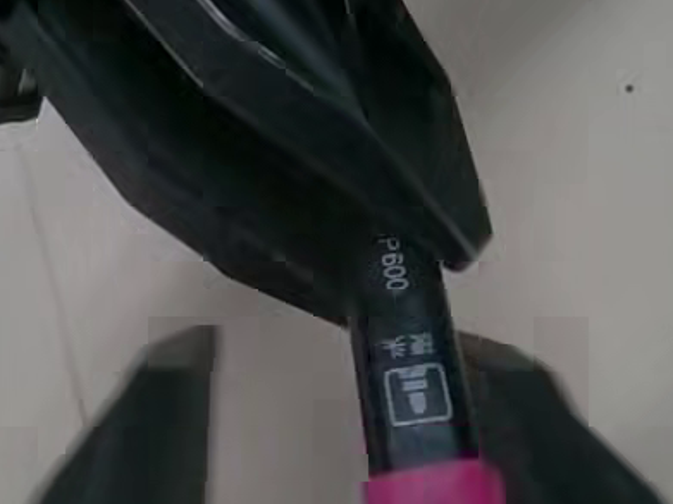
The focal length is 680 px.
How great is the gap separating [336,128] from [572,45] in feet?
0.448

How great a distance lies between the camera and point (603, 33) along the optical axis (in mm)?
178

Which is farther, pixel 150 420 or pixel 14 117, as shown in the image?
pixel 14 117

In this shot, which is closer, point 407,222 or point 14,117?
point 407,222

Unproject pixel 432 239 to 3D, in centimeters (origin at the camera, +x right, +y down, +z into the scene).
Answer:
(1.0, -0.1, 7.0)

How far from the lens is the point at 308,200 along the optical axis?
0.255ft

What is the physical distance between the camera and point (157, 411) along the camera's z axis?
0.074 m

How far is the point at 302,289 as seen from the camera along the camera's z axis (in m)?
0.077

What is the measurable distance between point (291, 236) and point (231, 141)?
0.045 feet

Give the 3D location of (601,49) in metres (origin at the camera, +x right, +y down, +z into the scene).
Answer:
(0.064, -0.050, 0.177)

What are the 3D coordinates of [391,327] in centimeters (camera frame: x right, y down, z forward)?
(0.6, 0.8, 7.1)

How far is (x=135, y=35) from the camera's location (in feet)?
0.262

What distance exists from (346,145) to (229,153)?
1.8 centimetres

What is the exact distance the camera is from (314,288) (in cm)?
7.6

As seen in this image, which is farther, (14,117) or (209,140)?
(14,117)

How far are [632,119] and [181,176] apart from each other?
0.128 metres

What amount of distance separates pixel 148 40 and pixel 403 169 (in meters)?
0.036

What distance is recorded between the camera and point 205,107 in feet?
0.261

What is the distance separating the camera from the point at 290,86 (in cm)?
6.4

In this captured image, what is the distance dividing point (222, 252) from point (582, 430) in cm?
4.5

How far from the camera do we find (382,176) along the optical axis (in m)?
0.067
